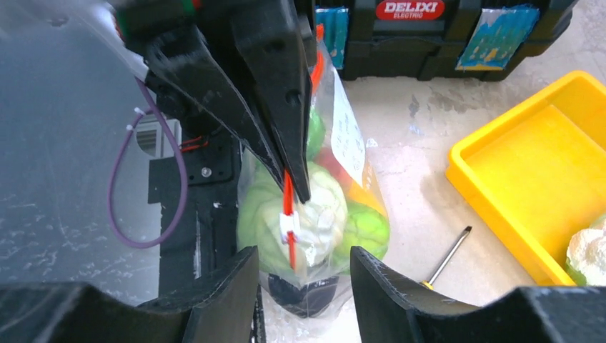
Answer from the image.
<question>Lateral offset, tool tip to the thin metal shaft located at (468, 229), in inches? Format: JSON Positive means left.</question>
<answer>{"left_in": -8.3}</answer>
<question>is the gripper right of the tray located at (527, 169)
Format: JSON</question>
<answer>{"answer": false}</answer>
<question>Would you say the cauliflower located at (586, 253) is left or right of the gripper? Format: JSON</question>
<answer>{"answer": "right"}</answer>
